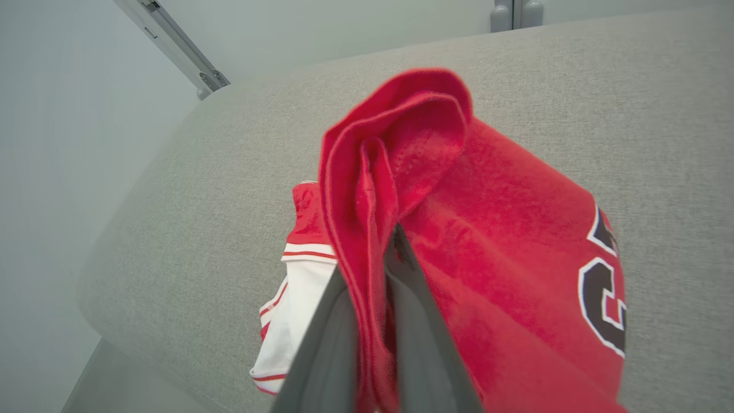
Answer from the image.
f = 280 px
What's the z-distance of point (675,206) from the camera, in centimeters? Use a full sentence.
Point (675,206) lies at roughly 18.1 centimeters from the camera.

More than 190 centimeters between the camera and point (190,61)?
nope

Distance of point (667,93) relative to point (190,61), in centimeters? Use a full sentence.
The distance from point (190,61) to point (667,93) is 119.9 centimeters.

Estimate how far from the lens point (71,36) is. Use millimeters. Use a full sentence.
Along the camera's viewing axis, point (71,36) is 654 millimeters out.

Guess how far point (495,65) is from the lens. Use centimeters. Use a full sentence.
From where the picture was taken, point (495,65) is about 31.5 centimeters away.

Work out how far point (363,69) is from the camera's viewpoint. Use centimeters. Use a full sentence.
In camera coordinates, point (363,69) has a depth of 41.7 centimeters.

